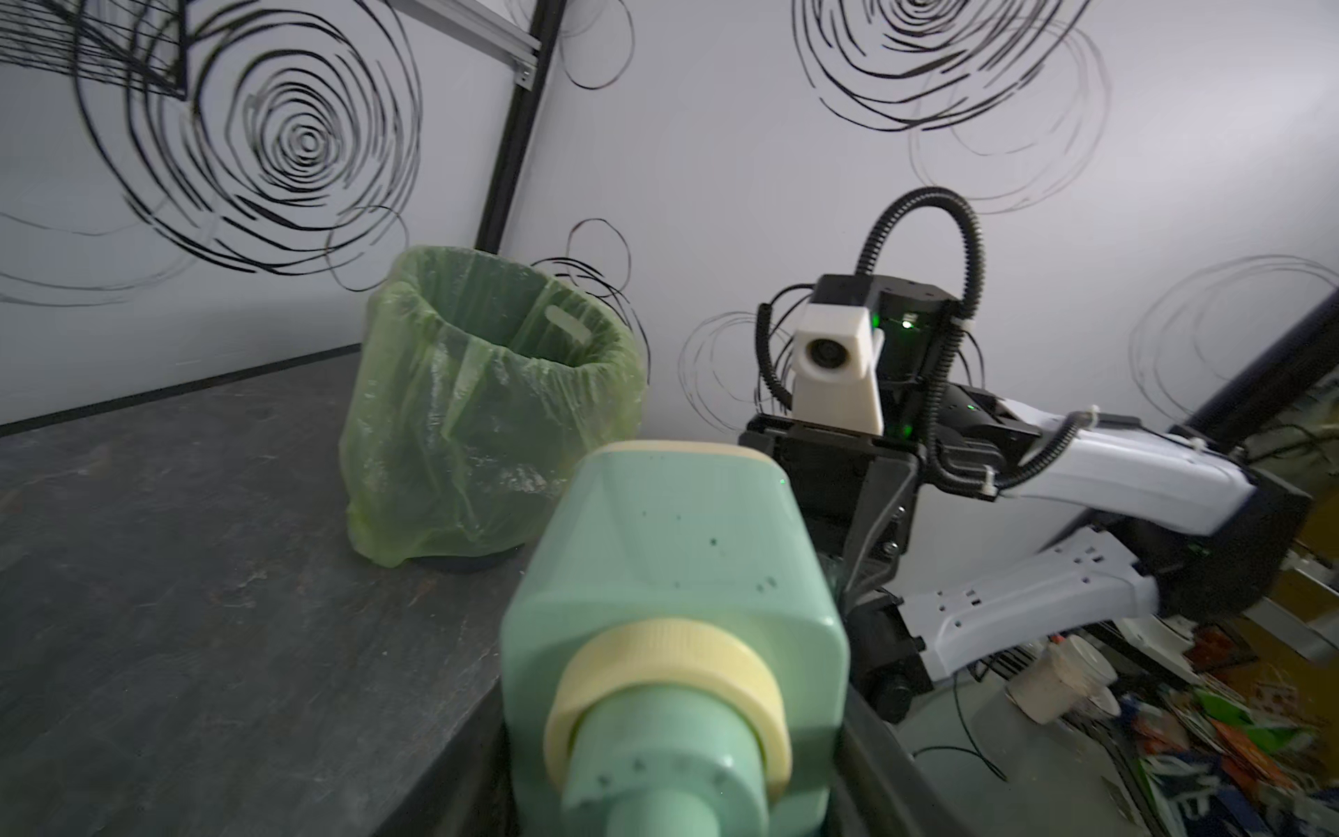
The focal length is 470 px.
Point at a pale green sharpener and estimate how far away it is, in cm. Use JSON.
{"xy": [676, 533], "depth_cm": 8.4}
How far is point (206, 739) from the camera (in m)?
0.30
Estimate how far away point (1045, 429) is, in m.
0.35
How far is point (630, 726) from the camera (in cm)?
6.0
